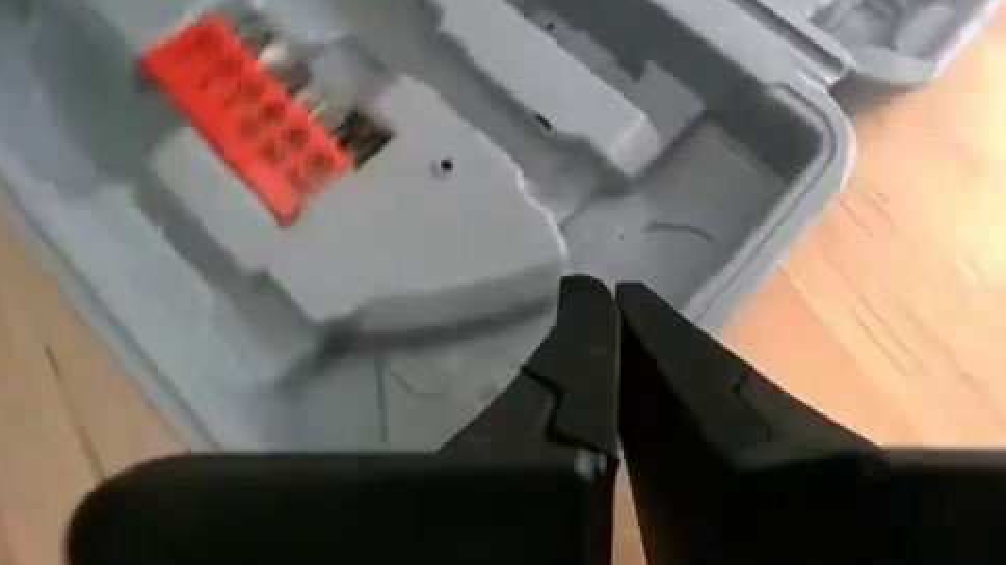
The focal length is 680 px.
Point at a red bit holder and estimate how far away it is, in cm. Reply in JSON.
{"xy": [258, 127], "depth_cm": 12.3}
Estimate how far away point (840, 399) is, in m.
0.134
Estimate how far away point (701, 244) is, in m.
0.132
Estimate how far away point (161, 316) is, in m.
0.115
